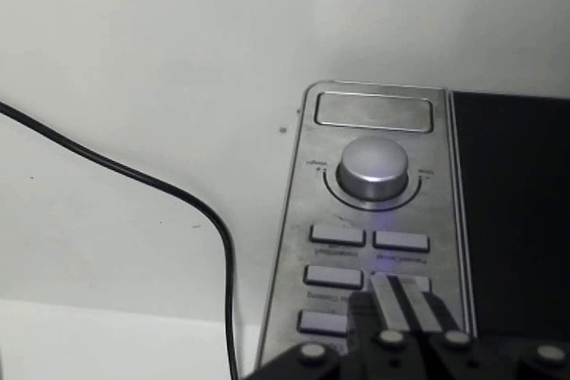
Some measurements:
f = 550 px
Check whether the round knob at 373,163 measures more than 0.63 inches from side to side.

yes

